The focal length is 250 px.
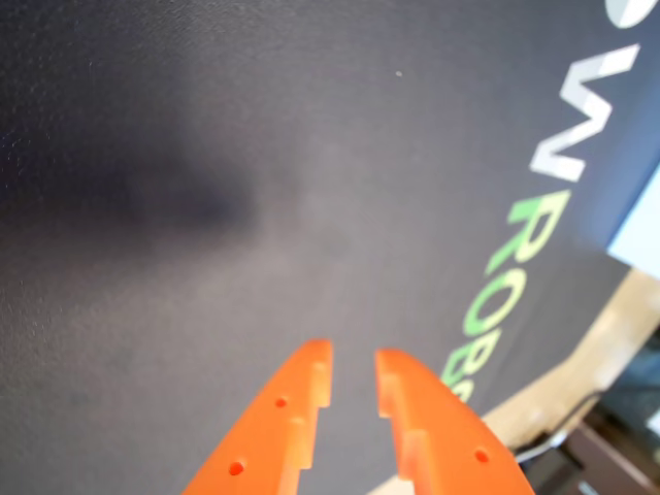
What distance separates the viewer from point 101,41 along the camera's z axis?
8.3cm

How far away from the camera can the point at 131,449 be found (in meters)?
0.156

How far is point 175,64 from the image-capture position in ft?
0.307

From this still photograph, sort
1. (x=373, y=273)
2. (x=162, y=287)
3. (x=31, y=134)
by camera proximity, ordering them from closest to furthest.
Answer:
1. (x=31, y=134)
2. (x=162, y=287)
3. (x=373, y=273)

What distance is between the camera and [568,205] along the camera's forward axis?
28.0cm

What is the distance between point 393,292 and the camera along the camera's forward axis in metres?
0.206

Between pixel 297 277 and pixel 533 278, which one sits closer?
pixel 297 277

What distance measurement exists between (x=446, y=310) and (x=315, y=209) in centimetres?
19.1

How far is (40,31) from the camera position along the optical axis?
0.075 meters

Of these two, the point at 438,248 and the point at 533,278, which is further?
the point at 533,278

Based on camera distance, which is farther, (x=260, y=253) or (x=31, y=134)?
(x=260, y=253)

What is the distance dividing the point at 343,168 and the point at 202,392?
0.164m

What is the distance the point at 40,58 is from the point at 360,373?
26.7cm

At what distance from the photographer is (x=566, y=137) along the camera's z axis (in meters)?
0.227

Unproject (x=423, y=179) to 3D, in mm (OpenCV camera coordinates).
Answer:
(68, -45, 171)

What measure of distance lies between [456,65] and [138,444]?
0.300 m

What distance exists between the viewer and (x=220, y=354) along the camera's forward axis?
15.6 cm

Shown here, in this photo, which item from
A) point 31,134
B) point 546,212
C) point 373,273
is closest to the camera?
point 31,134

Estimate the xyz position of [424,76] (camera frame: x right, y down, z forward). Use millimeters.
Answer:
(57, -95, 141)

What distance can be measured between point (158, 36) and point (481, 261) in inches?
11.00

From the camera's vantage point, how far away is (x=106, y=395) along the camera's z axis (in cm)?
13.5

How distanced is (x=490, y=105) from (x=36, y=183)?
24.3cm

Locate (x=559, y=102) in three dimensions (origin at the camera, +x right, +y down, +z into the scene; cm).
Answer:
(19.3, -11.8, 20.3)
